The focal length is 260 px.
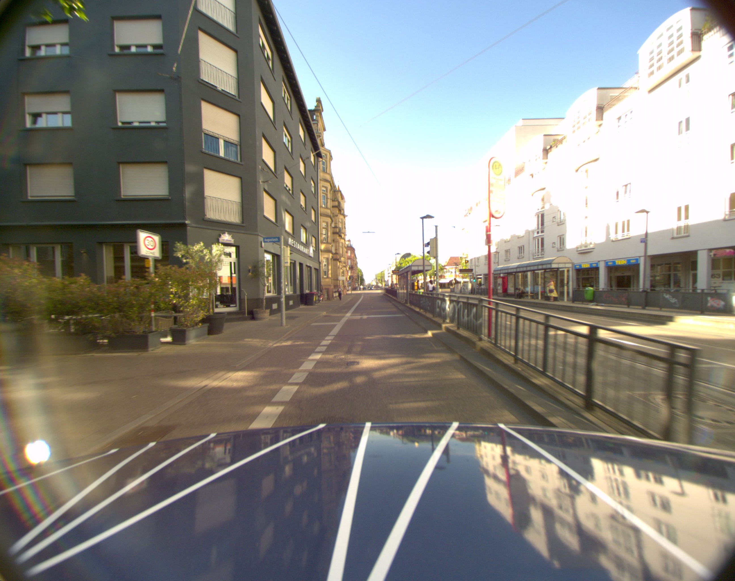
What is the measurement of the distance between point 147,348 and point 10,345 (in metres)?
3.18

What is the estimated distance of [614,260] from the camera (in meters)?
21.3

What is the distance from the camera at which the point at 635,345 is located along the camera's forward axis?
6.78m

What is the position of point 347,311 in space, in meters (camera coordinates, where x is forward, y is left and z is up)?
(17.75, 1.45, -1.23)

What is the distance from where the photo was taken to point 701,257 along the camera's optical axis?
15.7 meters

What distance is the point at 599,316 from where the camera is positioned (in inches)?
463

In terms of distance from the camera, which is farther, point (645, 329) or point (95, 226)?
point (95, 226)

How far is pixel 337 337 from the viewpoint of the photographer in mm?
8704

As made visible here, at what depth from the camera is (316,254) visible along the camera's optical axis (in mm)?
25476

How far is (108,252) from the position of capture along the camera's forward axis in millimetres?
10579

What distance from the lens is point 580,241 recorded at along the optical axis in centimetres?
2480

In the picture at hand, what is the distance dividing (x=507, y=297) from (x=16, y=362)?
28.1m

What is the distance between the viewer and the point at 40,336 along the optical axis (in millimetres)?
6861

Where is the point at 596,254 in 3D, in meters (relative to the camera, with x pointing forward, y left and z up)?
(22.86, -20.18, 3.41)

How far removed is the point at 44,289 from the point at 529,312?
60.9 feet

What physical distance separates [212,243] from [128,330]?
5468mm

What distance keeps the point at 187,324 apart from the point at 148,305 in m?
1.39

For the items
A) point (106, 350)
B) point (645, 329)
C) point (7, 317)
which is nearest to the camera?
point (7, 317)

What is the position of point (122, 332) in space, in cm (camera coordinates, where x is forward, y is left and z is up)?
(631, 604, -94)

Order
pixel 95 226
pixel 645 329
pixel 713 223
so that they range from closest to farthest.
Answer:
pixel 645 329 < pixel 95 226 < pixel 713 223

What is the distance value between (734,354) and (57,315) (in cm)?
1543

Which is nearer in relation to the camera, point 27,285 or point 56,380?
point 56,380
